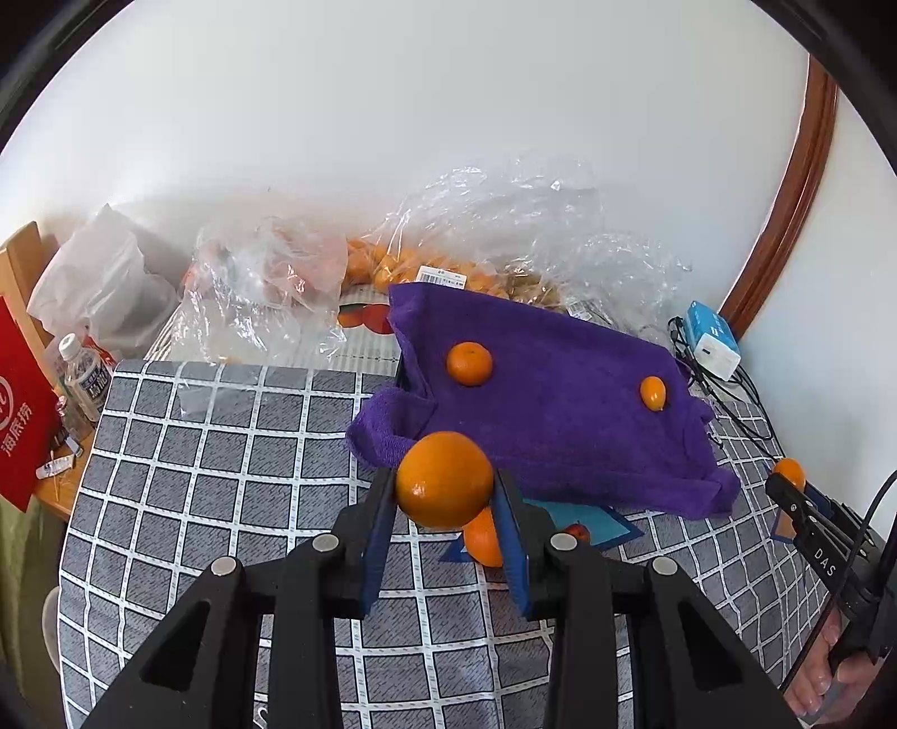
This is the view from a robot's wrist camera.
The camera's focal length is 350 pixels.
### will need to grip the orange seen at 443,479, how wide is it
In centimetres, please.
Approx. 3.3 cm

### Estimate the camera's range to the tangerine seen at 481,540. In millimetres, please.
Approx. 197 mm

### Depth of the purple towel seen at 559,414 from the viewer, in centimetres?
Approx. 31.4 cm

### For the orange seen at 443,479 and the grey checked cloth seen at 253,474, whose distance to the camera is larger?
The grey checked cloth

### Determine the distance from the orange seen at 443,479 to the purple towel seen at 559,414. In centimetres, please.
Approx. 23.8 cm

